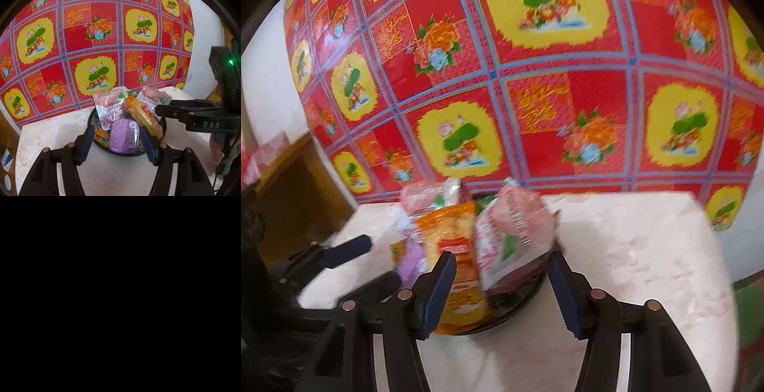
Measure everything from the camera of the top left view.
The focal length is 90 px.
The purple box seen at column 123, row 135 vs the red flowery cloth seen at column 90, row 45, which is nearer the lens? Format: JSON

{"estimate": "purple box"}

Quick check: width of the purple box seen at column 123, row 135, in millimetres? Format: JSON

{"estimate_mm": 48}

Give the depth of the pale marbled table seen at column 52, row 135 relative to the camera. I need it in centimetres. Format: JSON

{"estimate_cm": 17.9}

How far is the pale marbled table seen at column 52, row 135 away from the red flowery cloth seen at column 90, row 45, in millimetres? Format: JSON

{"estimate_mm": 240}

